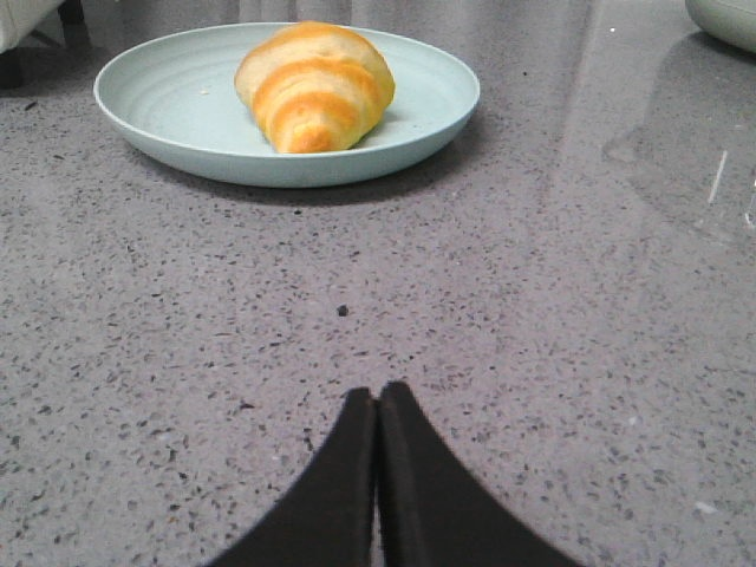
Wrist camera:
Side to side, the width of the bread is about 7 centimeters.
